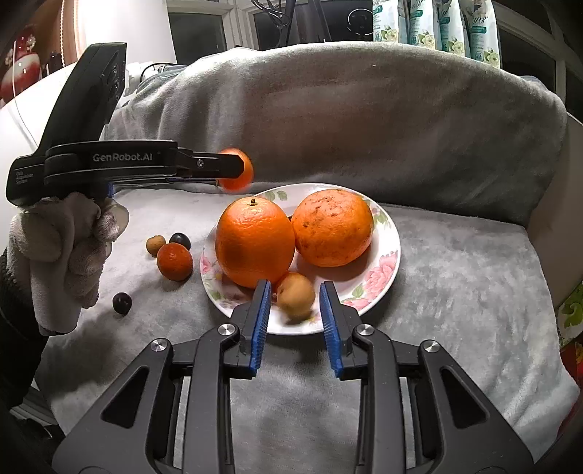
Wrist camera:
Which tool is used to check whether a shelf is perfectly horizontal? A spirit level
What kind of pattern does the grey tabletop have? A marbled, stone-like pattern
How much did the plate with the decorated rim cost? Can't tell from the photo
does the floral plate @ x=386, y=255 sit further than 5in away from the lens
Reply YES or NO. YES
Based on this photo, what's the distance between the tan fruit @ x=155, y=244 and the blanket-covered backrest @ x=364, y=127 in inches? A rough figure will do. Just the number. 11
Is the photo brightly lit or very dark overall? Brightly lit
